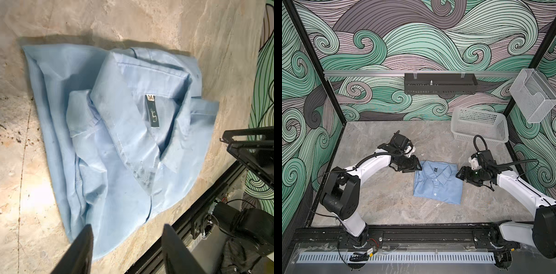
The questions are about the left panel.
The shirt located at <125, 143> is located 3.4 in from the end effector's fingertips.
